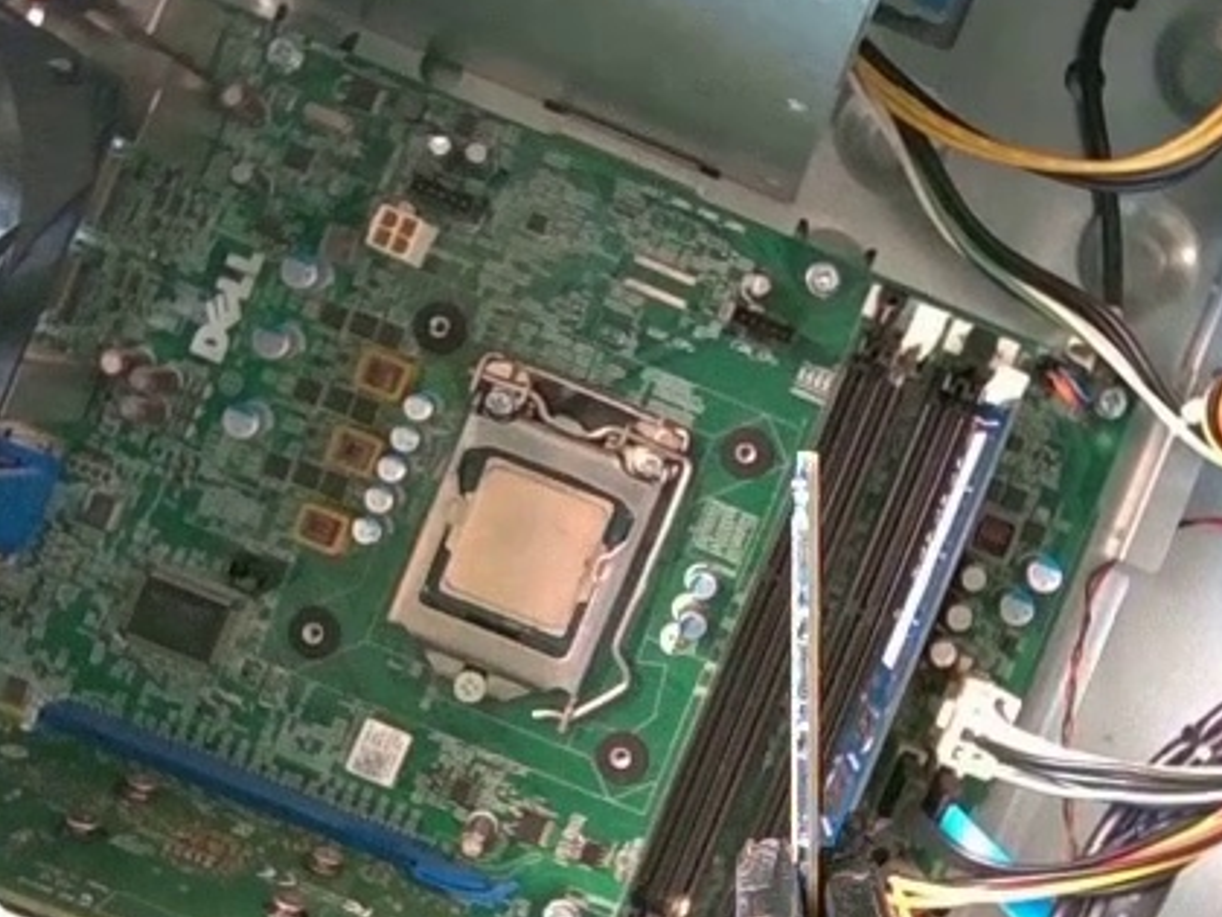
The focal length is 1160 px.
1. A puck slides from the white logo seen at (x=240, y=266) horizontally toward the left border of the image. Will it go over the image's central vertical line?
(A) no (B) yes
(A)
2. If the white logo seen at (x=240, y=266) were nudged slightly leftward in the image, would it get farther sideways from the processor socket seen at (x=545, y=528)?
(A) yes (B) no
(A)
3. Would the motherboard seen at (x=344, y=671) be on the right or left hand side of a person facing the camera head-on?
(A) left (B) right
(B)
